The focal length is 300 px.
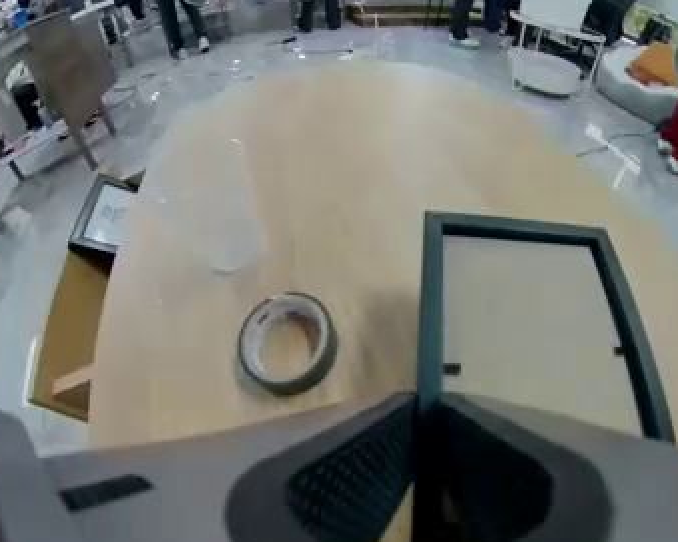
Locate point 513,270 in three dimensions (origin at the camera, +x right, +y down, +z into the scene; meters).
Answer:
(0.079, 0.000, 0.122)

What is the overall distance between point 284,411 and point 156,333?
112mm

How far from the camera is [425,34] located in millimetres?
2311

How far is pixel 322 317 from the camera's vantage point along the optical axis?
0.606 ft

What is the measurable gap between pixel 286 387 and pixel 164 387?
8.6cm

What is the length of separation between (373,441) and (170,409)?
15.1cm

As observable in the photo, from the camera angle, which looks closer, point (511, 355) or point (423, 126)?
point (511, 355)

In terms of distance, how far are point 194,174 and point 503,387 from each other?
1.136 feet

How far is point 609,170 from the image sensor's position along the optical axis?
890mm

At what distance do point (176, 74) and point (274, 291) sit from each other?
2824mm

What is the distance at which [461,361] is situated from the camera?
0.369ft

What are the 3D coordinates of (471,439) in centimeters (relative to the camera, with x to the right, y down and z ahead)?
(3.8, 5.4, 8.1)

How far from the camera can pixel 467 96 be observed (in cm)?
37.3

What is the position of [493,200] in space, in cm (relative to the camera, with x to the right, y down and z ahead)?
(13.5, -6.3, 23.8)

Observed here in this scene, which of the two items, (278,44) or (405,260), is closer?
(405,260)

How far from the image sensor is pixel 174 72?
2.220 m

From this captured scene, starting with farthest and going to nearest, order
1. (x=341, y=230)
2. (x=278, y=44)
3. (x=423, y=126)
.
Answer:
(x=278, y=44) > (x=423, y=126) > (x=341, y=230)

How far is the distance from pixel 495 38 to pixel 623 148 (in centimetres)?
208.0

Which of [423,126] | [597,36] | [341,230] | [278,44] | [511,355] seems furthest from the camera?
[278,44]

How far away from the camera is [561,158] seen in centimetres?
26.3

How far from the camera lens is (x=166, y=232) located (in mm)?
272

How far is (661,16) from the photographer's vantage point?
3.472ft

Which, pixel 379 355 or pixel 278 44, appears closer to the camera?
pixel 379 355
